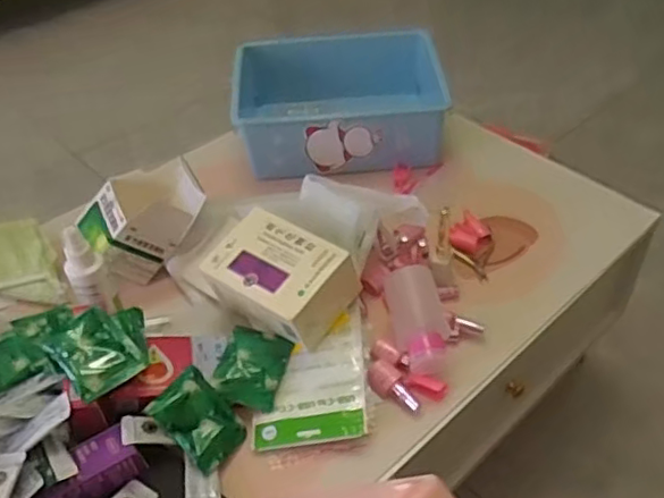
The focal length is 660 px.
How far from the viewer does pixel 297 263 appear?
0.724 meters

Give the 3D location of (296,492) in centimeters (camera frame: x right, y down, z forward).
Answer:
(-3.5, 24.2, 65.3)

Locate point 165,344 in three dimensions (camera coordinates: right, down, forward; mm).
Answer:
(-179, 103, 729)

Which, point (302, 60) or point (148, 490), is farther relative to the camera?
point (302, 60)

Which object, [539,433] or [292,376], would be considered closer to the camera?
[292,376]

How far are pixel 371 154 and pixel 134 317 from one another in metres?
0.440

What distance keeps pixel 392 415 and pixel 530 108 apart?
160.2cm

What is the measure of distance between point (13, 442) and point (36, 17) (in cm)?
201.7

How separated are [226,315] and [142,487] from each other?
0.231 meters

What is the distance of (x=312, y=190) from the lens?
84.5 centimetres

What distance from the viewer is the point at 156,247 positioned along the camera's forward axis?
84.1 centimetres

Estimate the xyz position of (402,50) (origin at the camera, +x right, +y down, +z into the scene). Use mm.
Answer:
(121, -337, 1143)

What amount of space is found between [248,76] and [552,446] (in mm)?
818

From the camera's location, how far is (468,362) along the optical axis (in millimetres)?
753

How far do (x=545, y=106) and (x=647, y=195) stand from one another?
1.746 feet

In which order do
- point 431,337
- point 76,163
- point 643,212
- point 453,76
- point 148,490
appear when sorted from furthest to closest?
point 453,76 → point 76,163 → point 643,212 → point 431,337 → point 148,490

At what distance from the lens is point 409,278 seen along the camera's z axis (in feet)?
2.432

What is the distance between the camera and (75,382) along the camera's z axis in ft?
2.112

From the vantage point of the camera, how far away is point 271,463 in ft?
2.190

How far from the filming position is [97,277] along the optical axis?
0.749 m

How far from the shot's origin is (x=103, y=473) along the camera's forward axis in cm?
62.1

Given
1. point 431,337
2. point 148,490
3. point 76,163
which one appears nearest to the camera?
point 148,490

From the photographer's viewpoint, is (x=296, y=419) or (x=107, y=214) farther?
(x=107, y=214)
